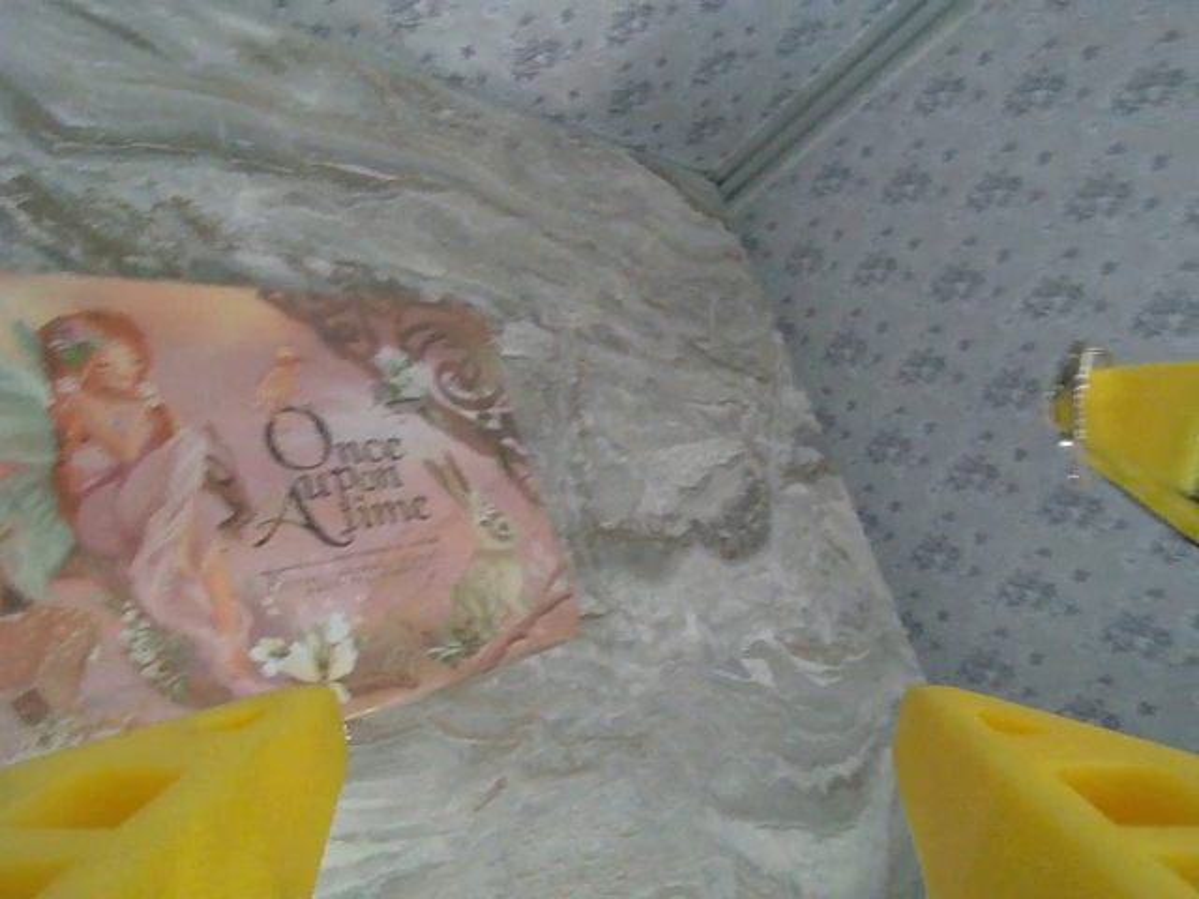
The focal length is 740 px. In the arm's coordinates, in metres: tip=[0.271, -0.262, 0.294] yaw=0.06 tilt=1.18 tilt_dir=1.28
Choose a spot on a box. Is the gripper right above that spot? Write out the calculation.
Box: at (281, 504)
Going straight down, the gripper lands at: (144, 871)
Gap right in the image ≈ -0.008 m (as if seen from straight overhead; perspective puts the point's pixel right of the landing spot)
Gap up in the image ≈ 0.116 m
Image right, in the arm's axes = (cos(yaw), sin(yaw)) = (cos(0.06), sin(0.06)) = (0.998, 0.060)
Image up, in the arm's axes = (-sin(yaw), cos(yaw)) = (-0.060, 0.998)
Move = gap right × image right + gap up × image up = -0.008 × (0.998, 0.060) + 0.116 × (-0.060, 0.998) = (-0.015, 0.115) m
Goal = tip + move = (0.271, -0.262) + (-0.015, 0.115) = (0.256, -0.147) m
Length of the move = √((-0.015)² + 0.115²) = 0.116 m
Lined up (within 0.02 m)? 0.116 ≥ 0.02, so no
